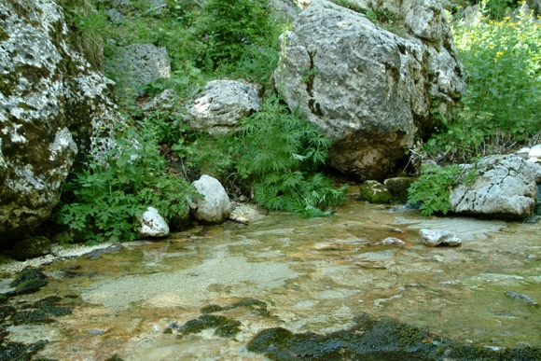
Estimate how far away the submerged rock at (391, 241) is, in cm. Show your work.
Endpoints: (375, 242), (405, 243)
True size ≈ 29.0 cm
Apparent size = sqrt((405 - 375)^2 + (243 - 242)^2) = 30 px
Focal length ≈ 470 px
Distance = focal length * true size / apparent size = 470 * 29.0 / 30 = 454.3 cm
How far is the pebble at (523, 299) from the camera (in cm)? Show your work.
Endpoints: (505, 292), (538, 303)
True size ≈ 22.6 cm
Apparent size = sqrt((538 - 505)^2 + (303 - 292)^2) = 35 px
Distance = focal length * true size / apparent size = 470 * 22.6 / 35 = 303.5 cm
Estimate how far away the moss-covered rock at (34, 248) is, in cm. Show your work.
Endpoints: (12, 252), (51, 242)
True size ≈ 36.8 cm
Apparent size = sqrt((51 - 12)^2 + (252 - 242)^2) = 40 px
Distance = focal length * true size / apparent size = 470 * 36.8 / 40 = 432.4 cm
